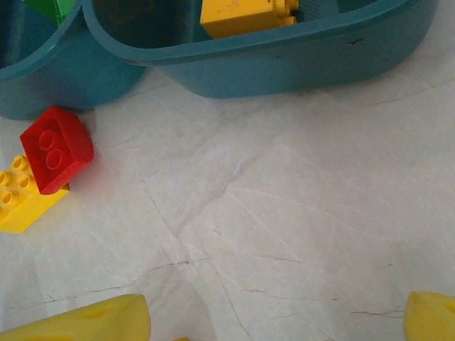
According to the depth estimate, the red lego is 21.4 cm from the camera.
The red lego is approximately 3.9 cm in width.
